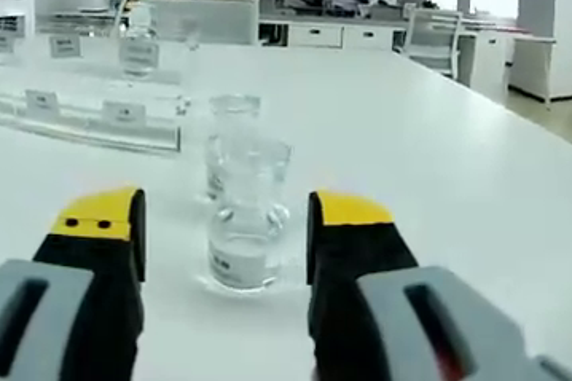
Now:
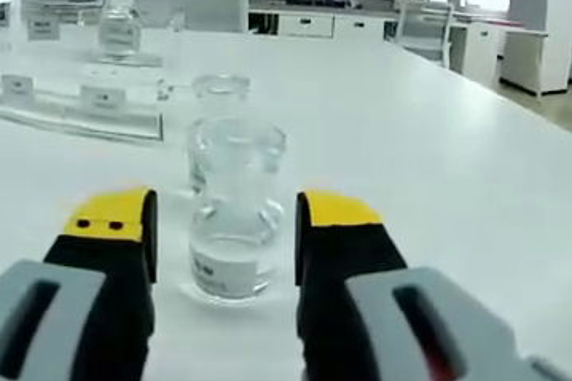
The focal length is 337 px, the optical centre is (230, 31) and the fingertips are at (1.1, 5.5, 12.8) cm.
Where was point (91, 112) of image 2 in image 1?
[114, 125]
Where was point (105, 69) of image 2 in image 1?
[126, 85]
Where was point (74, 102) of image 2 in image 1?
[96, 116]
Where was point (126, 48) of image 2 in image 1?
[145, 66]
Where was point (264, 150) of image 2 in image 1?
[273, 162]
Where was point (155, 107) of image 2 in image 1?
[173, 121]
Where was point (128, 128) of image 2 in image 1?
[148, 140]
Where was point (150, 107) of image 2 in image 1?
[169, 121]
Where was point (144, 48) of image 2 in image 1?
[162, 65]
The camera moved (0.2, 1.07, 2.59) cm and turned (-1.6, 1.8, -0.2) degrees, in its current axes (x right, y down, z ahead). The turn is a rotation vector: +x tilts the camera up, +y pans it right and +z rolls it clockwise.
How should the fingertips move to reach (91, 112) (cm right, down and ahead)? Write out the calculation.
Match in image 1: (114, 125)
Lens distortion: too large to triangulate
Depth by eye ≈ 31.5 cm
Right of the camera ≈ -14.1 cm
Down from the camera ≈ 8.3 cm
From the fingertips = (right, down, depth) - fingertips = (-14.1, 8.3, 31.5) - (1.1, 5.5, 12.8) = (-15.2, 2.8, 18.7) cm
If I closed now, would that point be between the fingertips? no
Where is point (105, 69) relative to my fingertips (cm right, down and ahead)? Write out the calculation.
Match in image 1: (126, 85)
Lens distortion: too large to triangulate
Depth by eye ≈ 33.6 cm
Right of the camera ≈ -13.1 cm
Down from the camera ≈ 4.0 cm
From the fingertips = (right, down, depth) - fingertips = (-13.1, 4.0, 33.6) - (1.1, 5.5, 12.8) = (-14.2, -1.5, 20.8) cm
If I closed now, would that point be between the fingertips? no
